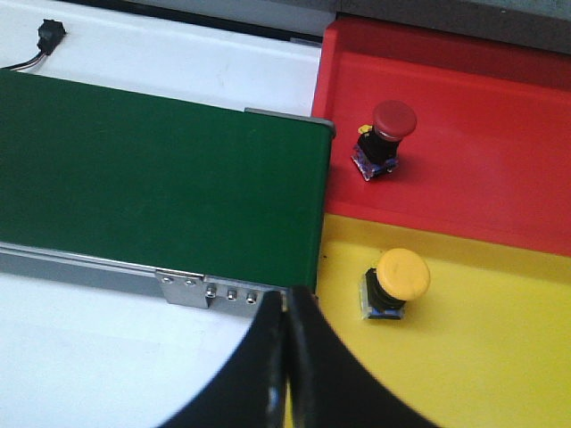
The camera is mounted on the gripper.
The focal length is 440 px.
In the gripper's frame of reference, is the red button at <393, 116> up or down from the jaws' axis, and how much?
Answer: up: 10 millimeters
How far am I from the red tray at <483, 174>, measured at the fingertips?
Answer: 389 millimeters
Looking at the wrist feed, should the fingers be moved up or down to point at the yellow tray at <476, 356>?
Answer: down
Estimate the left/right move needed to align the gripper with the yellow button at <403, 274>.
Answer: right: 81 millimeters
In the direction the gripper is pointing, how far off is the red button at <393, 116>?
Answer: 277 millimeters
Along the tool's pointing axis, how far past the tip is the yellow tray at <476, 356>?
Answer: 193 millimeters
how far do I still have to push forward to be even with the yellow button at <403, 274>
Answer: 175 millimeters
